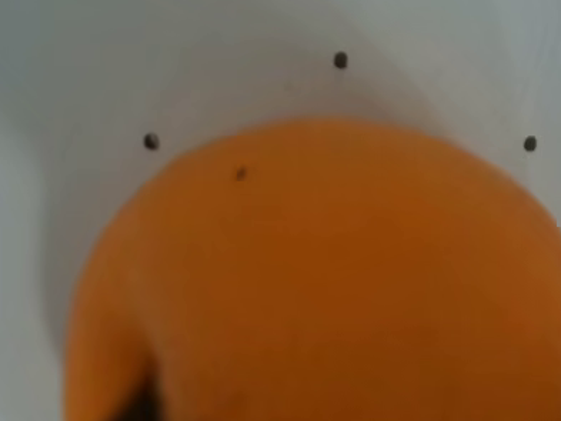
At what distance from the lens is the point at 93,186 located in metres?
0.143

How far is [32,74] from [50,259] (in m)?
0.032

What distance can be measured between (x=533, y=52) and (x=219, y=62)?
5.0 centimetres

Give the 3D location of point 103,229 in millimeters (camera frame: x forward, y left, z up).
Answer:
(146, 29, -3)

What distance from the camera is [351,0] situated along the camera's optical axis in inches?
5.19

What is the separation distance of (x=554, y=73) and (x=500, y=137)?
0.013 metres

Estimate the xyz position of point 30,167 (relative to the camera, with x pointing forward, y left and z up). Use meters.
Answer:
(0.142, 0.040, 0.007)

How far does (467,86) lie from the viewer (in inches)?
5.42

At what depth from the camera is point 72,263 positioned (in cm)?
14.9

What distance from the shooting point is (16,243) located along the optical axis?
147mm

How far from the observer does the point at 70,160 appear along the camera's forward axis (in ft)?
0.464

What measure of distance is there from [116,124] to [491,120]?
61 millimetres

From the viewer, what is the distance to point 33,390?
159 millimetres

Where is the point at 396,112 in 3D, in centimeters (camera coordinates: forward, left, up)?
(13.9, -1.9, 1.6)

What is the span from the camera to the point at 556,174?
144 mm

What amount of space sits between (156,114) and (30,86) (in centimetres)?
1.9

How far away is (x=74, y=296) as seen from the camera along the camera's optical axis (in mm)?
149
